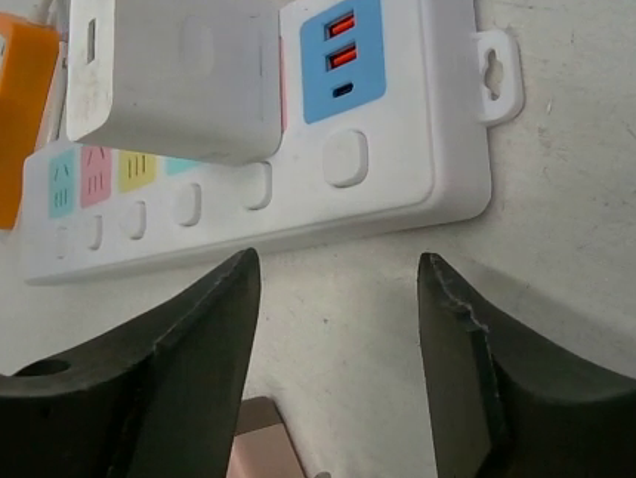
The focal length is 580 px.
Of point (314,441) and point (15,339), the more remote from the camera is point (15,339).
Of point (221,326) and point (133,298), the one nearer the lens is point (221,326).
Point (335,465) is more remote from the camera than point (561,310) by 5.7 centimeters.
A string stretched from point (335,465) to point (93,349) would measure 13.7 centimeters.
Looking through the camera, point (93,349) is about 9.0 centimeters away.
